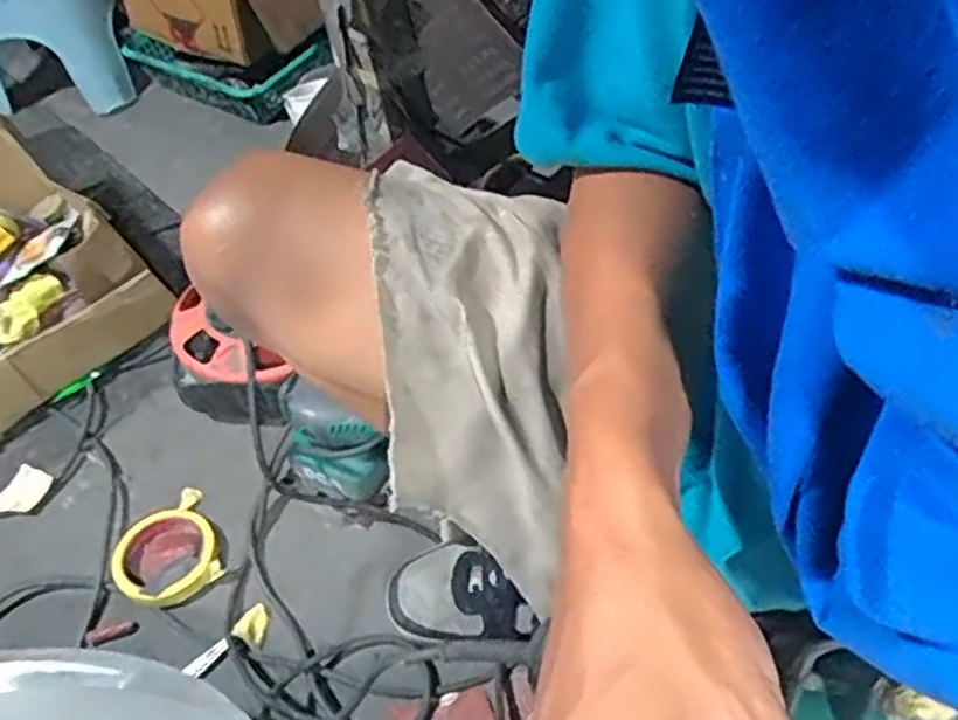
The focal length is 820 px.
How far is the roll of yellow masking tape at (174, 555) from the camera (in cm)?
80.5
